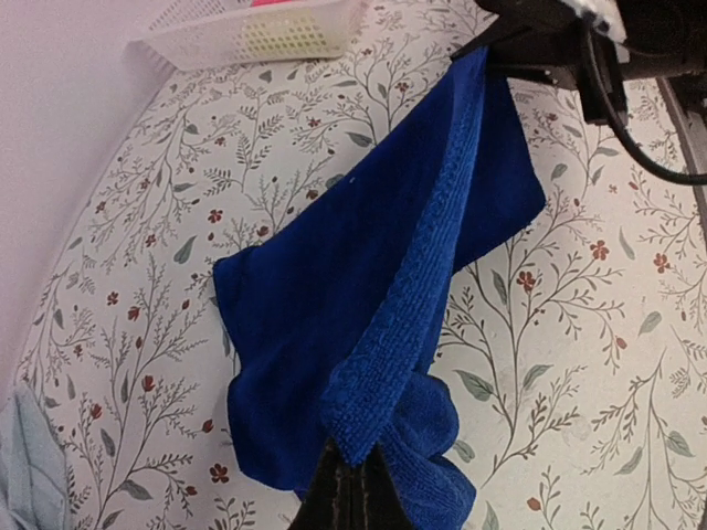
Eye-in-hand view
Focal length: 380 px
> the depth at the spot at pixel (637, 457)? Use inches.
7.4in
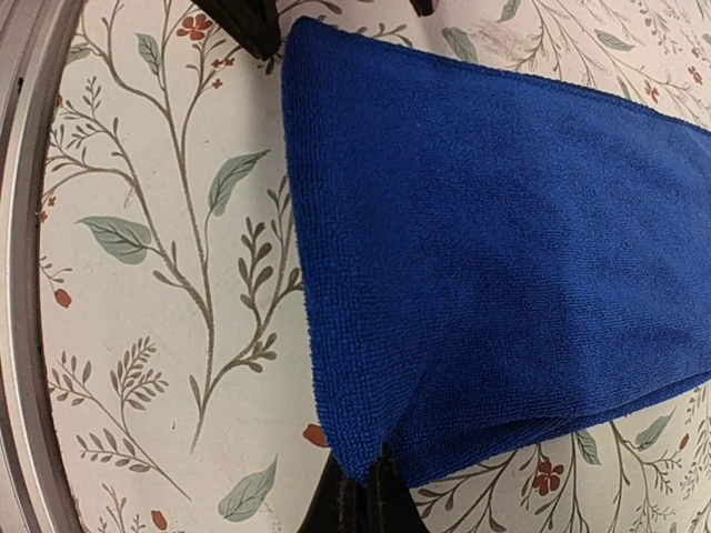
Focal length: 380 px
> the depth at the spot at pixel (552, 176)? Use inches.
5.0in
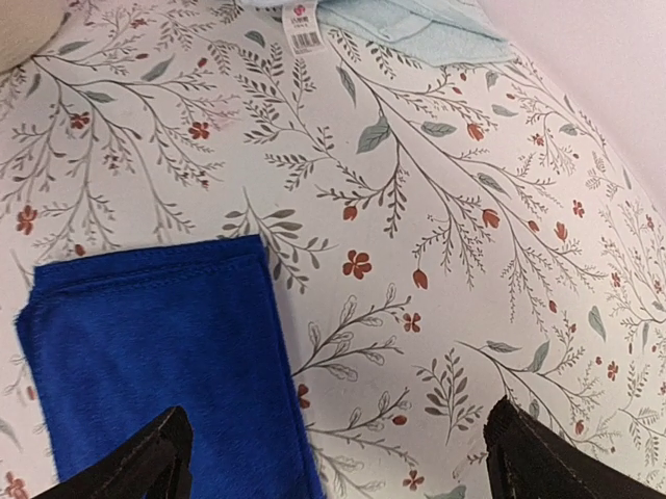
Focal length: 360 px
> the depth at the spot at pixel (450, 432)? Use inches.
7.0in
